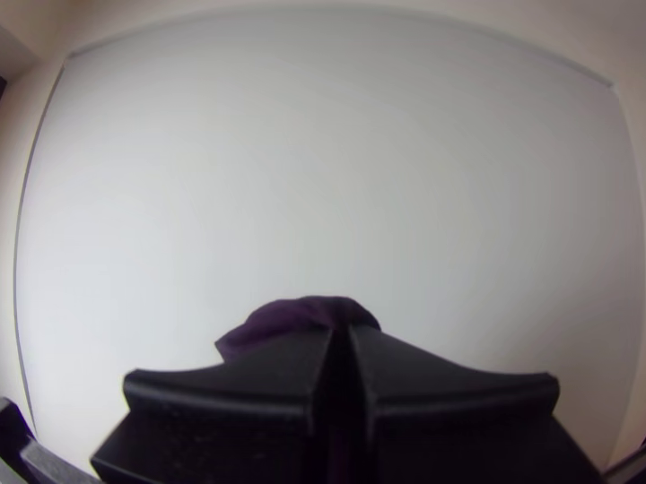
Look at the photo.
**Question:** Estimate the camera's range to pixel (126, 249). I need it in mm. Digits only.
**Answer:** 570

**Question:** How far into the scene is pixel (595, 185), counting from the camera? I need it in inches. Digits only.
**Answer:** 22.7

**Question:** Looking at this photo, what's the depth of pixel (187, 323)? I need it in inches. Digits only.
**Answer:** 21.5

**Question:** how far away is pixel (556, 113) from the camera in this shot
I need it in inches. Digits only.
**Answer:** 23.8

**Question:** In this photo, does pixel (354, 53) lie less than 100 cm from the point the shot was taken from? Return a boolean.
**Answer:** True

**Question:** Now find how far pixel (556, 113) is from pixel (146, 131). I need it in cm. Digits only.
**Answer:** 104.4

